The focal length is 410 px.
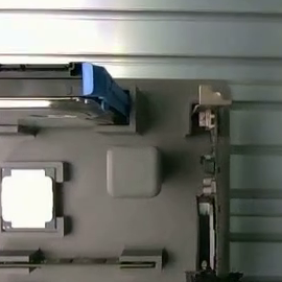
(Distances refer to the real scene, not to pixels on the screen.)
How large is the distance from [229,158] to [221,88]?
62mm

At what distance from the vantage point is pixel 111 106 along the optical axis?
0.27 meters

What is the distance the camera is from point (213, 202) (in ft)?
0.94

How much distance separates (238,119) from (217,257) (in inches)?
5.21

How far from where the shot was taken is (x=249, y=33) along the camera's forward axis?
0.36 m

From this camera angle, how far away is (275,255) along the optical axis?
352 mm

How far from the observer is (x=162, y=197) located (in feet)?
1.19

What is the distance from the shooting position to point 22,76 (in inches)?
8.86

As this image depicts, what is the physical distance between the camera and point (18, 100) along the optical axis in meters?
0.23

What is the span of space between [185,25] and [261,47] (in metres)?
0.07

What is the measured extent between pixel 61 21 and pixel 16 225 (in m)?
0.18

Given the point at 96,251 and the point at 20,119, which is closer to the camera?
the point at 20,119

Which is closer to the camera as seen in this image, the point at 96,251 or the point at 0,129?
the point at 0,129

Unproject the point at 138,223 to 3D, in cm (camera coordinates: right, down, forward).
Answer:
(-0.2, 7.3, 36.3)

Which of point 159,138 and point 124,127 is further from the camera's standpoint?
point 159,138

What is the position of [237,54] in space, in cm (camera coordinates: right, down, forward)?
(8.6, -7.7, 36.3)

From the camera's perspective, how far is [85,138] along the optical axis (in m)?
0.37
